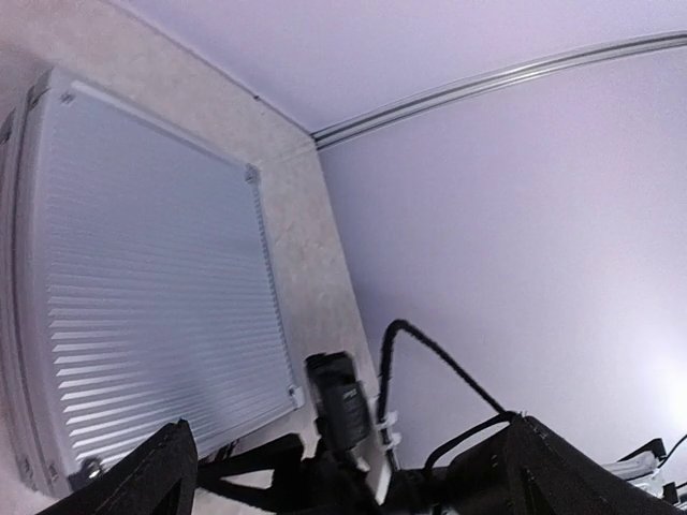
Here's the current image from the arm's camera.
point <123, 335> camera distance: 15.5 cm
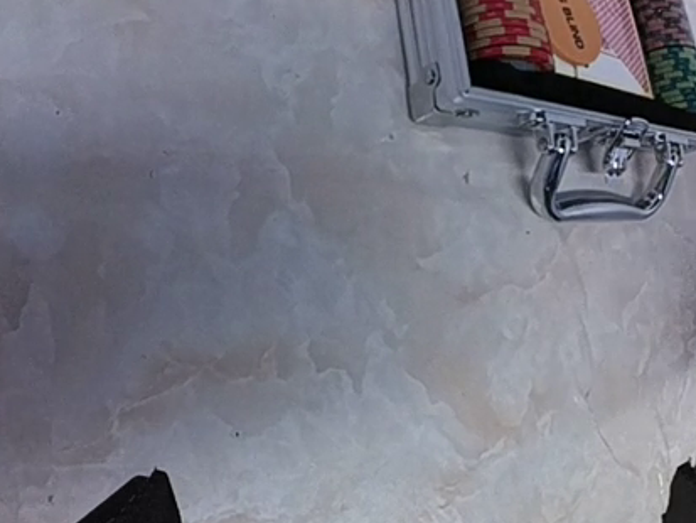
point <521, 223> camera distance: 24.5 cm
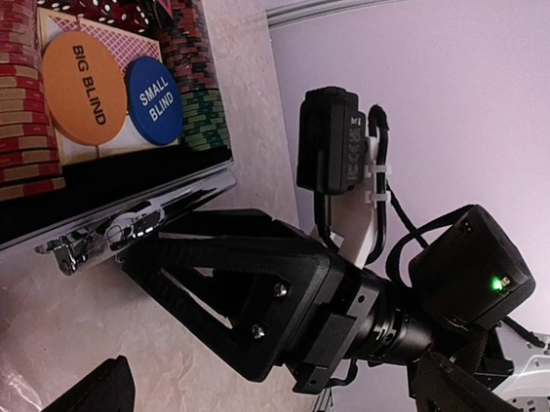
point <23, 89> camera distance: 7.3 cm
